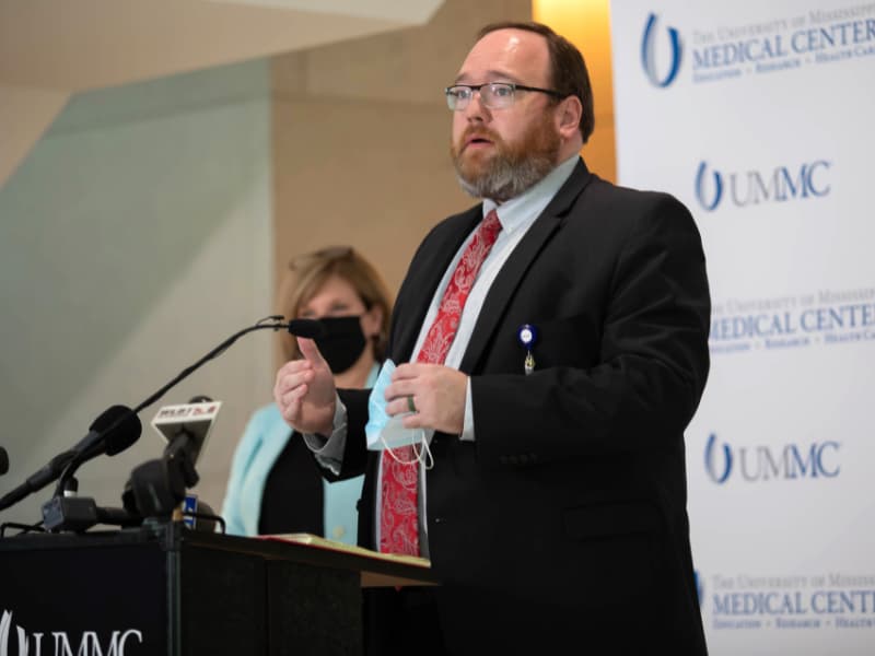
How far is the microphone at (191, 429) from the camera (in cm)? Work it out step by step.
Opposite edges: (198, 396), (172, 454)
Physical size across the line of sight ≈ 7.5 cm
Apparent size = √((198 - 172)² + (454 - 396)²) = 64 px
Focal length ≈ 4030 px
Distance from the camera = focal length × physical size / apparent size = 4030 × 7.5 / 64 = 472.3 cm
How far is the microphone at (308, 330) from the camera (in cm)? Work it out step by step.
Opposite edges: (287, 327), (323, 330)
Physical size across the line of sight ≈ 4.4 cm
Apparent size = √((323 - 287)² + (330 - 327)²) = 36 px
Distance from the camera = focal length × physical size / apparent size = 4030 × 4.4 / 36 = 492.6 cm
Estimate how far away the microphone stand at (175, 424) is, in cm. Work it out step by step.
Opposite edges: (64, 531), (302, 319)
Physical size across the line of sight ≈ 37.0 cm
Apparent size = √((302 - 64)² + (531 - 319)²) = 319 px
Distance from the camera = focal length × physical size / apparent size = 4030 × 37.0 / 319 = 467.4 cm
